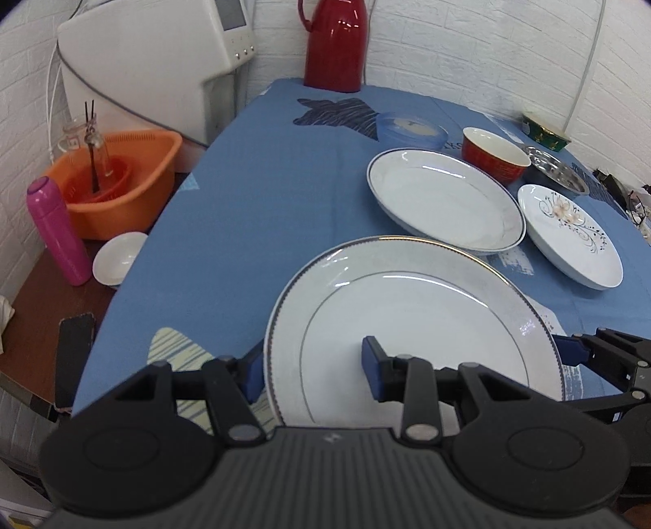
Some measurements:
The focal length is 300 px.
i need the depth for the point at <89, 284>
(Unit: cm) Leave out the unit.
39.5
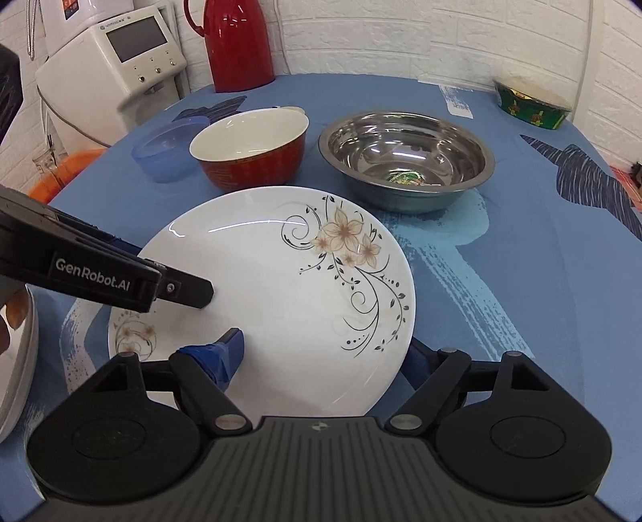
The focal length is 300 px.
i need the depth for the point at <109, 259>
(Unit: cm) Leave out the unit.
9.0
